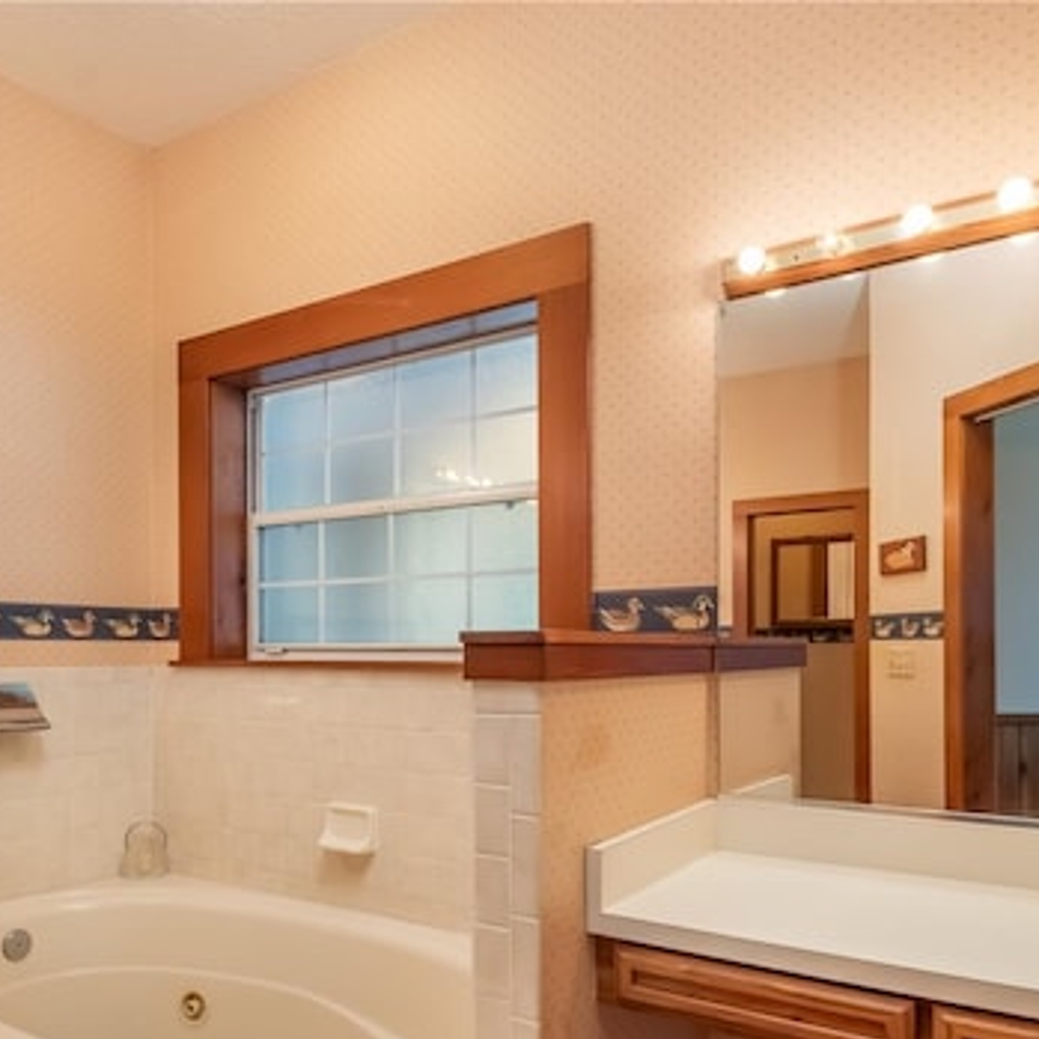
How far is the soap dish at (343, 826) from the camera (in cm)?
248.2
